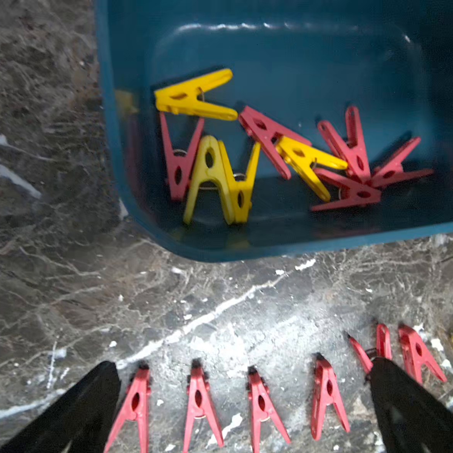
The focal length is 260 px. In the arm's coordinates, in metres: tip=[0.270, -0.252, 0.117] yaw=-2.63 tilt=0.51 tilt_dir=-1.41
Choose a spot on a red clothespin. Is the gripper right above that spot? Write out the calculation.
Red clothespin: pixel (133, 412)
Spot straight below the gripper: (216, 296)
Offset right in the image ≈ -0.058 m
Offset up in the image ≈ -0.070 m
Image right, in the arm's axes = (cos(yaw), sin(yaw)) = (cos(-2.63), sin(-2.63)) = (-0.872, -0.490)
Image up, in the arm's axes = (-sin(yaw), cos(yaw)) = (0.490, -0.872)
Move = offset right · image right + offset up · image up = -0.058 · (-0.872, -0.490) + (-0.070) · (0.490, -0.872) = (0.016, 0.089) m
New position = tip + move = (0.270, -0.252) + (0.016, 0.089) = (0.286, -0.163) m
Length of the move = √(0.016² + 0.089²) = 0.090 m
Lined up (within 0.02 m)? 0.090 ≥ 0.02, so no
